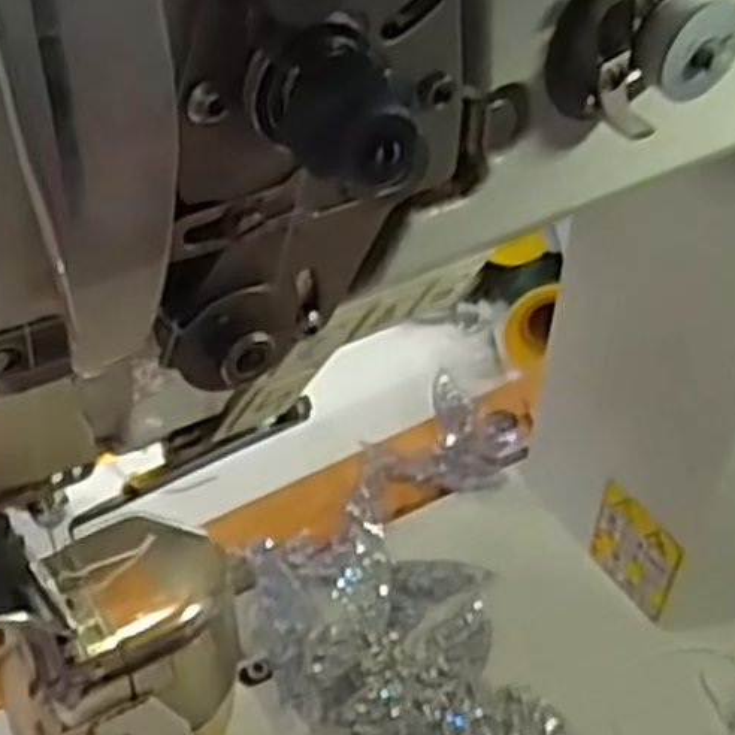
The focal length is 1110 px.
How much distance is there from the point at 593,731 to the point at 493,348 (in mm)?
284

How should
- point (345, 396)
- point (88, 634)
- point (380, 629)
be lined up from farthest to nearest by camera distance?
point (345, 396), point (380, 629), point (88, 634)

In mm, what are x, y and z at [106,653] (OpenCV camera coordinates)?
(-76, 84, 324)

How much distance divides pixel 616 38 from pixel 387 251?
64mm

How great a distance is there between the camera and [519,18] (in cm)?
22.2

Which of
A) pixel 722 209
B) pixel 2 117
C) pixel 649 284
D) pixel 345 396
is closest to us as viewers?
pixel 2 117

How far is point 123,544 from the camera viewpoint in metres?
0.348

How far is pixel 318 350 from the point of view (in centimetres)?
27.7

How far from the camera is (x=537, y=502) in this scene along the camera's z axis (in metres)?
0.580

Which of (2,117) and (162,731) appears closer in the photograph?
(2,117)

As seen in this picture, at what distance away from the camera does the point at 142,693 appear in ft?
1.095

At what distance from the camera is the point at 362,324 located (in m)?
0.281

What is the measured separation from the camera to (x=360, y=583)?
509 mm

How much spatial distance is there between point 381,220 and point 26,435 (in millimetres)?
91

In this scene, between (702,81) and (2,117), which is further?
(702,81)

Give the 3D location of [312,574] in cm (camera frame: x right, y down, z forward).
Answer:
(-2.6, 9.9, 53.1)

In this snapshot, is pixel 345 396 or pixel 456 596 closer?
pixel 456 596

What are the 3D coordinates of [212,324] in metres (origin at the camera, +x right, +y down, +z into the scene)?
(-0.031, -0.009, 0.222)

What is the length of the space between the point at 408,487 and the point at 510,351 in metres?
0.145

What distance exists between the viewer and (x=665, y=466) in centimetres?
48.8

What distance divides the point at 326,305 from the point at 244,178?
0.140 feet

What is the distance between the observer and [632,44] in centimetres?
23.0

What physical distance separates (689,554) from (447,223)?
302mm
